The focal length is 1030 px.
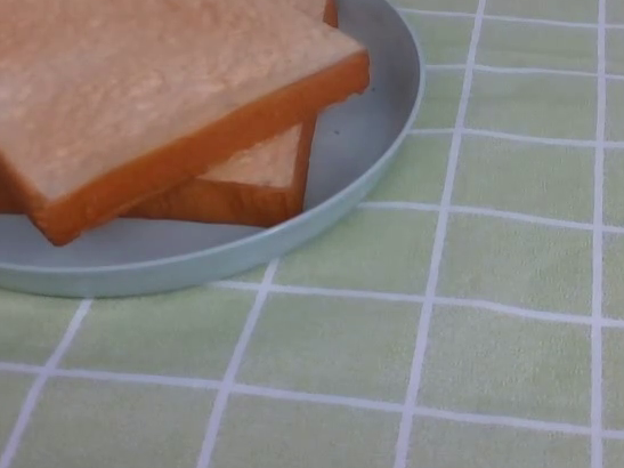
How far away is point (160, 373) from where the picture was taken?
0.913 feet

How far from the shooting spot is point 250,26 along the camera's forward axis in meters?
0.340

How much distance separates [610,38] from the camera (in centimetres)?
38.4

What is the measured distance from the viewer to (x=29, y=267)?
0.294m

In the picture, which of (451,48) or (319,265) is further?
(451,48)

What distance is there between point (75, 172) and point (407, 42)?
127mm

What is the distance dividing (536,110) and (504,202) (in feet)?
0.168

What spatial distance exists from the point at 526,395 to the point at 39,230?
138mm

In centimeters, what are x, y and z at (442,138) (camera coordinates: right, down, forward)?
(4.3, -3.2, 34.4)

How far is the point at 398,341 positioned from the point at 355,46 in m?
0.102

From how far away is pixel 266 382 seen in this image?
10.76 inches

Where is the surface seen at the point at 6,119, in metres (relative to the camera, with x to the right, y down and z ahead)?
(-0.087, -0.033, 0.310)

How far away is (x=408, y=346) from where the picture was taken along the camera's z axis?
0.913 feet

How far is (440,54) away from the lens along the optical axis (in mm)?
383

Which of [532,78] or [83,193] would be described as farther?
[532,78]

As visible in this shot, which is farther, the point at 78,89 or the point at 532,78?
the point at 532,78

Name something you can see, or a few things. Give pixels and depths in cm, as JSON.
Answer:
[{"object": "bread", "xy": [111, 54], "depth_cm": 33.2}, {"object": "plate", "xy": [356, 146], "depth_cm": 33.6}]

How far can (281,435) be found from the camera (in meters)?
0.260
